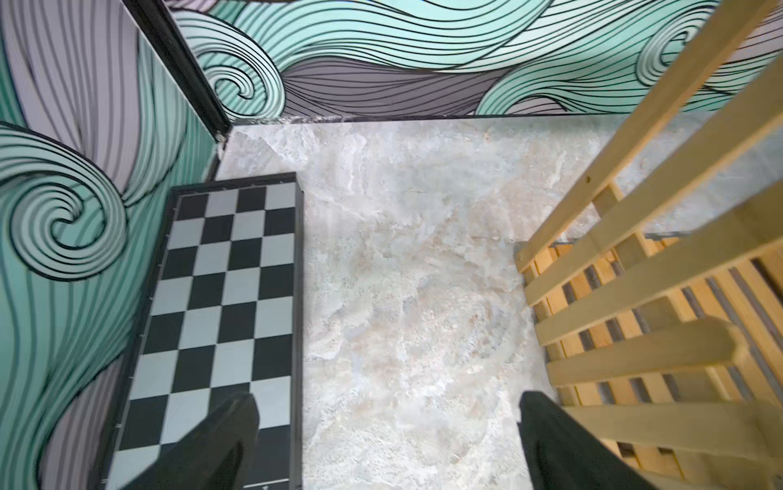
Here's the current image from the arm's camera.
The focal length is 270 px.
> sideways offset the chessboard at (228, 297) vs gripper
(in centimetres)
Left 16.0cm
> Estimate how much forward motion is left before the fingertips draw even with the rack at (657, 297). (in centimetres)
Roughly 7.1cm
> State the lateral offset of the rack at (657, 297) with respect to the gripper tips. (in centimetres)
Right 16.1cm
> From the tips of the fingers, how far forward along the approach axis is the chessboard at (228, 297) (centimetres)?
Roughly 16.7cm
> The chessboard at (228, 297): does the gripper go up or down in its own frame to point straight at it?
Down
